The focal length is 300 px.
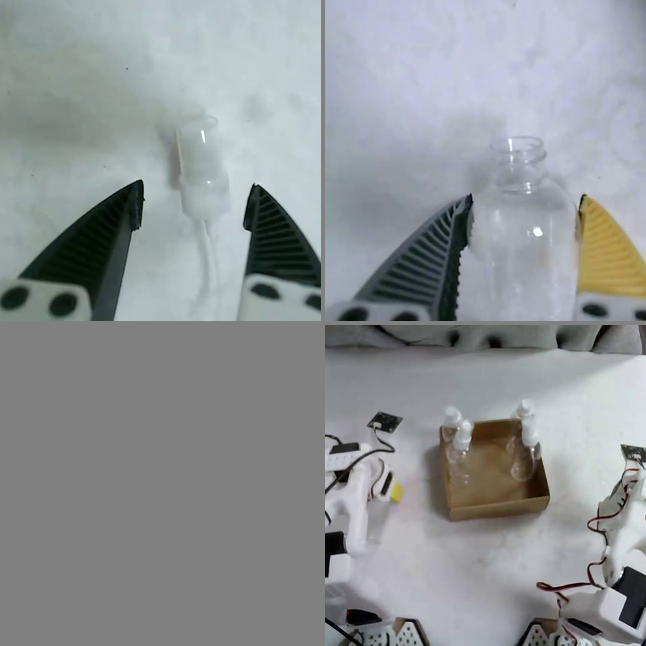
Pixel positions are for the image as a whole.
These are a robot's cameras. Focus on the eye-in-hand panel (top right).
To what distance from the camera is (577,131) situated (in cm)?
12.1

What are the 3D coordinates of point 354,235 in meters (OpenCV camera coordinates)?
(-0.061, 0.035, 0.146)

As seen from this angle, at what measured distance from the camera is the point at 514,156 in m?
0.124

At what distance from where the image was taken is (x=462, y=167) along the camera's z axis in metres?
0.131

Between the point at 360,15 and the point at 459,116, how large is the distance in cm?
5.2

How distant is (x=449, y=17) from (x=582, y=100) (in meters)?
0.060

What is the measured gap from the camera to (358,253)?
0.490ft

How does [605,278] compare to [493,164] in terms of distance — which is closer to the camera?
[605,278]

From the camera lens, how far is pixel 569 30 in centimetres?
11.1

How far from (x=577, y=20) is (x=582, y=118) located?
37 mm

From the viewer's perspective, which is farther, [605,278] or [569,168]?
[569,168]

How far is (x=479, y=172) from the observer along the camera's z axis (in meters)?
0.131

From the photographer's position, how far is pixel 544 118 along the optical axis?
12.1cm

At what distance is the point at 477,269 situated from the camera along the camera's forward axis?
14.5 centimetres

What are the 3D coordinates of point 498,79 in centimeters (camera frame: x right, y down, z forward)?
(0.5, -3.2, 11.9)

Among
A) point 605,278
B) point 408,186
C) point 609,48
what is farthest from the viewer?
point 408,186

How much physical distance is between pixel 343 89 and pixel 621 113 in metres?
0.112
